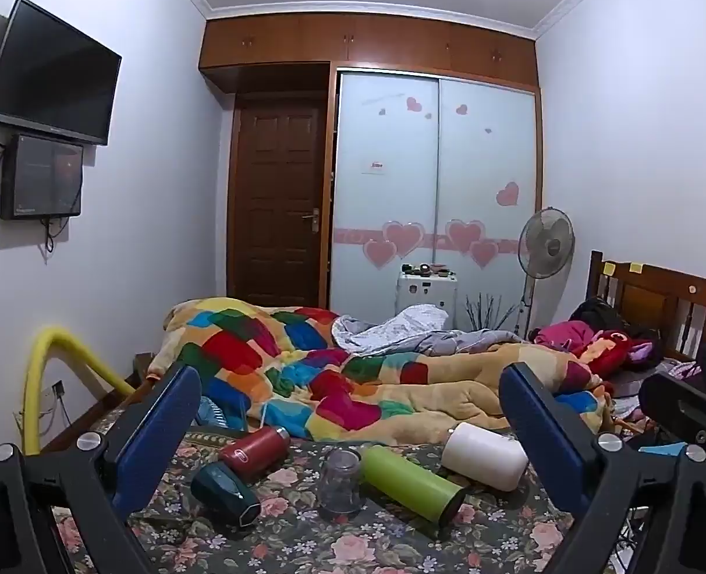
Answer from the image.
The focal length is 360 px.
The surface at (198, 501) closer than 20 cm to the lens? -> no
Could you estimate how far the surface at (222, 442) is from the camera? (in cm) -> It's roughly 69 cm from the lens.
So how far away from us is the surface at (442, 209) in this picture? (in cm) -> Depth: 238 cm.
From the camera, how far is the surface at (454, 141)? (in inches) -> 90 in.
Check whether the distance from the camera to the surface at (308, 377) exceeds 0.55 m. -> yes
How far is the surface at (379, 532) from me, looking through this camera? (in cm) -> Close to 41 cm.
